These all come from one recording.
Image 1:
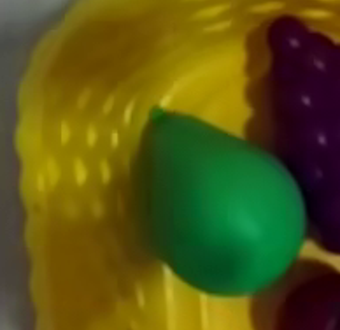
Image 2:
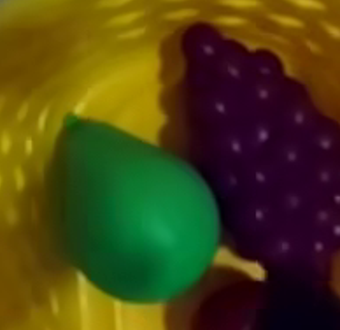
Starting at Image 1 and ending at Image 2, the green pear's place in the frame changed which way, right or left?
left
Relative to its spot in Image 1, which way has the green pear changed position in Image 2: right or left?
left
